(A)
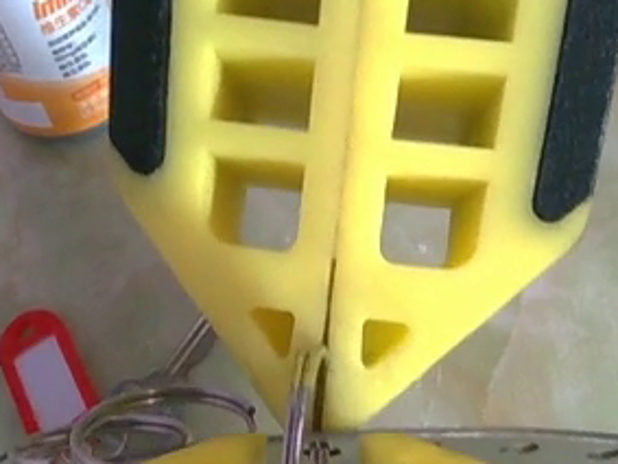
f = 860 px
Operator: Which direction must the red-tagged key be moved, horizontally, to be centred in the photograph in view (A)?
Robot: Right.
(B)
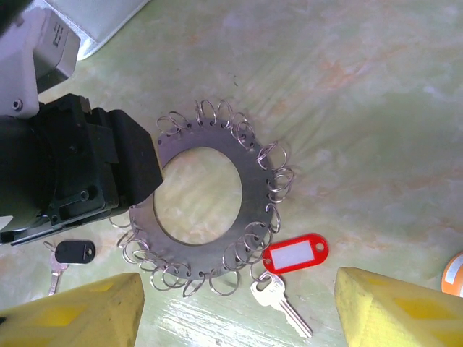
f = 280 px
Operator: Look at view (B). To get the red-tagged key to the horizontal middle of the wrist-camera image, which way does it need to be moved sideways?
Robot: Left.
